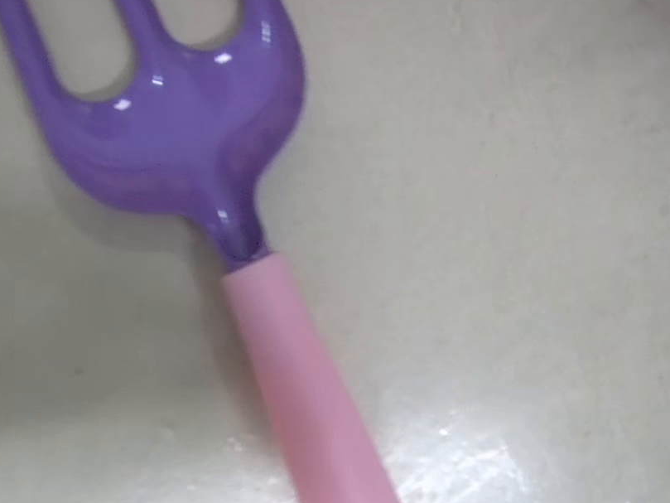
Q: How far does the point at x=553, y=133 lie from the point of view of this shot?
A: 163 millimeters
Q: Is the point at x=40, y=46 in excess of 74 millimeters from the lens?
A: yes
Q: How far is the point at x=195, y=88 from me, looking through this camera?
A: 139 millimeters
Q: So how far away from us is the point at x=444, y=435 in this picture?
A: 159 millimeters
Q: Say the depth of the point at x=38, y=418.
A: 136 millimeters
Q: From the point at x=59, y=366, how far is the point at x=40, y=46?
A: 78 millimeters
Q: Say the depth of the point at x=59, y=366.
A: 137 millimeters
